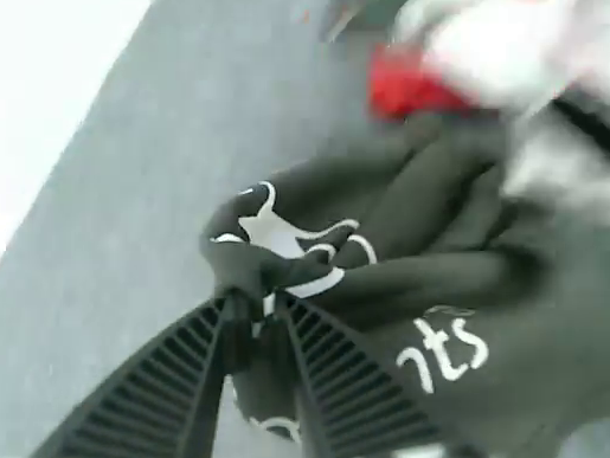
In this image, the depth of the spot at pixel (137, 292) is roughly 0.416 m.
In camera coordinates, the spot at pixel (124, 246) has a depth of 0.435 m.
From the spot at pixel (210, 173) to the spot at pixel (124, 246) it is 0.092 m.
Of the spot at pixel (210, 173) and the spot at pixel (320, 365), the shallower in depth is the spot at pixel (320, 365).
